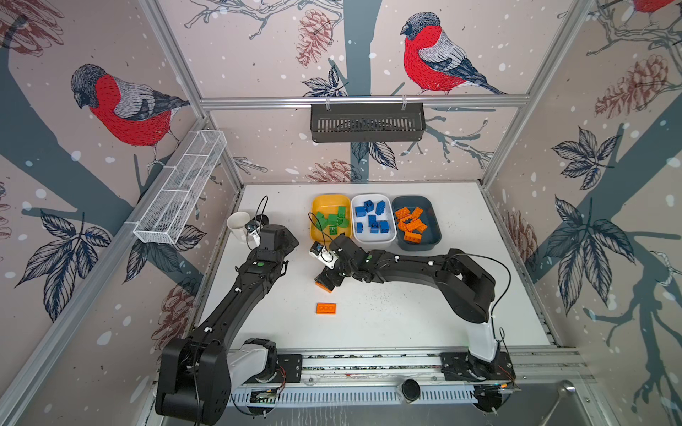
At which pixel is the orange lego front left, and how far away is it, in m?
(322, 307), 0.854 m
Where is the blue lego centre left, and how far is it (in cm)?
(360, 211), 112.8 cm
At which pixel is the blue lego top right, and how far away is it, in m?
(384, 226), 1.052 m
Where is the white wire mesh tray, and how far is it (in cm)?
(198, 155), 89.4 cm
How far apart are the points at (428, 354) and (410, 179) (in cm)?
75.3
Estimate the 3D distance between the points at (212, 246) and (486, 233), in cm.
112.8
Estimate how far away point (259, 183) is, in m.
1.27
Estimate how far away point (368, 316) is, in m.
0.84
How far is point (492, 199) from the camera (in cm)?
122.5
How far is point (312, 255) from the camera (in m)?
0.80
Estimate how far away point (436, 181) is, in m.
1.28
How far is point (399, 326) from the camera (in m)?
0.83
